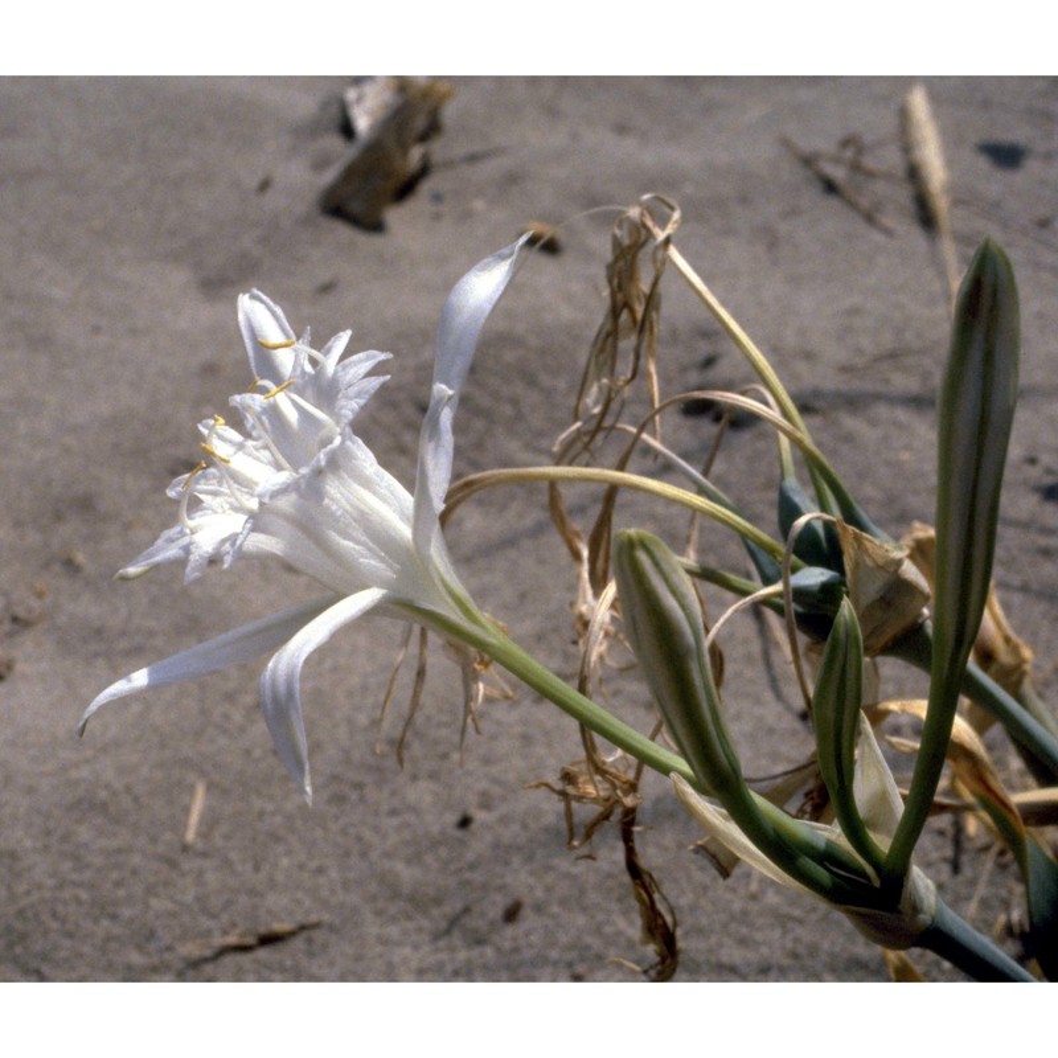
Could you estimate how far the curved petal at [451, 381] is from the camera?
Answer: 38 centimetres
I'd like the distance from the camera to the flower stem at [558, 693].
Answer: 36 centimetres
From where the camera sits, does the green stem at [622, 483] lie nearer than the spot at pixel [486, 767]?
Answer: Yes
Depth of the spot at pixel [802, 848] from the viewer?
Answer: 35 centimetres
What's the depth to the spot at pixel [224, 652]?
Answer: 38 centimetres
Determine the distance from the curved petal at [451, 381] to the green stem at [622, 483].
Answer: 5 centimetres
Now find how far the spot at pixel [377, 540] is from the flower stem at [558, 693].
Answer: 6 centimetres
